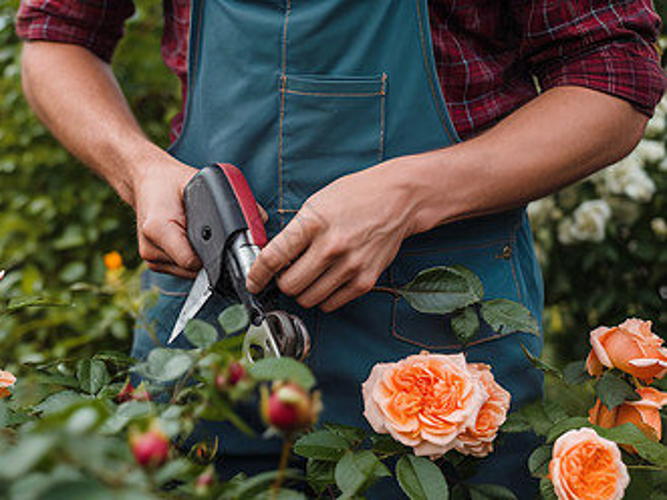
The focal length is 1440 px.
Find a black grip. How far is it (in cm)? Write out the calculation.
Pixel: (212, 218)
Edge pixels: (208, 166), (216, 285)
Size in pixels = sqrt((216 - 208)**2 + (285 - 166)**2) = 119 px
True size ~ 9.4 cm
Depth = focal length * true size / size in pixels = 1440 * 9.4 / 119 = 113.7 cm
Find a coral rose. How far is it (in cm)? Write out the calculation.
Pixel: (424, 400)
Edge pixels: (365, 402), (486, 400)
Size in pixels = sqrt((486 - 365)**2 + (402 - 400)**2) = 121 px
True size ~ 9.2 cm
Depth = focal length * true size / size in pixels = 1440 * 9.2 / 121 = 109.5 cm
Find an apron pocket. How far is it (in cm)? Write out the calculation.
Pixel: (327, 132)
Edge pixels: (281, 208), (363, 77)
Size in pixels = sqrt((363 - 281)**2 + (208 - 77)**2) = 155 px
True size ~ 12.9 cm
Depth = focal length * true size / size in pixels = 1440 * 12.9 / 155 = 119.8 cm
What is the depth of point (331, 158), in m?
1.204
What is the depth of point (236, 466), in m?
1.262
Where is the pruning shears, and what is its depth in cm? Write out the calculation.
Pixel: (232, 261)
Edge pixels: (200, 170), (271, 355)
Size in pixels = sqrt((271 - 200)**2 + (355 - 170)**2) = 198 px
True size ~ 15.6 cm
Depth = focal length * true size / size in pixels = 1440 * 15.6 / 198 = 113.5 cm
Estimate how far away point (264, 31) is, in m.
1.209
